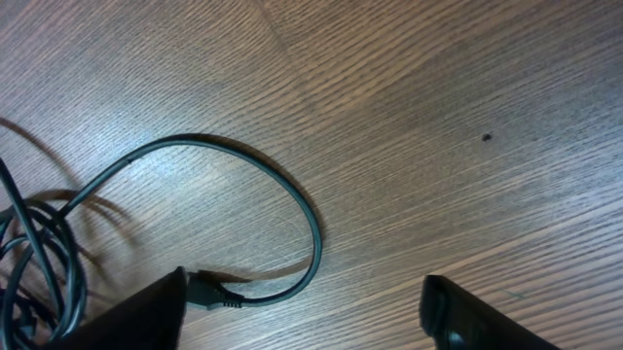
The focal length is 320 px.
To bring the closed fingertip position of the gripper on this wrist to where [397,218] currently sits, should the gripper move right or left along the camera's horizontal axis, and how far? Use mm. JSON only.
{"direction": "right", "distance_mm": 56}

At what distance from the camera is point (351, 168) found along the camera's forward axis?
0.625 ft

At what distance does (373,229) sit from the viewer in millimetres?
202

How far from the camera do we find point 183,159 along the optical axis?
0.672ft

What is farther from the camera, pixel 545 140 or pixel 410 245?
pixel 410 245

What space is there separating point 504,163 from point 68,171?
283 mm

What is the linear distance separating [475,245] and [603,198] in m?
0.071

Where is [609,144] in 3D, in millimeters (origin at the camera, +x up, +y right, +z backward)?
(16, 160, -166)

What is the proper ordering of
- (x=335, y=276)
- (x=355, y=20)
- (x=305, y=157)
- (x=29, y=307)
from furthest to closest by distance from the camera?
1. (x=29, y=307)
2. (x=335, y=276)
3. (x=305, y=157)
4. (x=355, y=20)

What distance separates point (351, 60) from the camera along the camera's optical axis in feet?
0.561

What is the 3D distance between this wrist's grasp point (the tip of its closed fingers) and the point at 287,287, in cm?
13.9

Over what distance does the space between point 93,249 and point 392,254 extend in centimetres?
22.2

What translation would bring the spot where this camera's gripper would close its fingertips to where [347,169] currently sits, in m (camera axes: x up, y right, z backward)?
(0.038, 0.024, -0.096)

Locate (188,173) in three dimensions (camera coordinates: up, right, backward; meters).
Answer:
(0.001, -0.079, -0.207)

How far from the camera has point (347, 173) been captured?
19.2 centimetres

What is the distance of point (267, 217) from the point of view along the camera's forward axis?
0.209 m

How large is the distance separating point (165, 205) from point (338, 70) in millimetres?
146

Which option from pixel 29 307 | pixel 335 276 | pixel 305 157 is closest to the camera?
pixel 305 157

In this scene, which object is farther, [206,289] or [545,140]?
[206,289]

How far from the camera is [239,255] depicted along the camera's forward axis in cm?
22.2

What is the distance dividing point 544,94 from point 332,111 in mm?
111

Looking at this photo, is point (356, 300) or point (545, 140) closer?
point (545, 140)

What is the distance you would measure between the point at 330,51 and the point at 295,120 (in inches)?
1.69

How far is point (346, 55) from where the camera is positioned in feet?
0.560

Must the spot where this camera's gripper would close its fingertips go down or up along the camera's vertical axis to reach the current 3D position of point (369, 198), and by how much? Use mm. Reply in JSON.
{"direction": "up", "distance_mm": 20}

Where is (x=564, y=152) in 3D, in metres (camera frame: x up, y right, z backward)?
(0.012, 0.140, -0.171)

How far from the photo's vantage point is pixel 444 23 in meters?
0.159
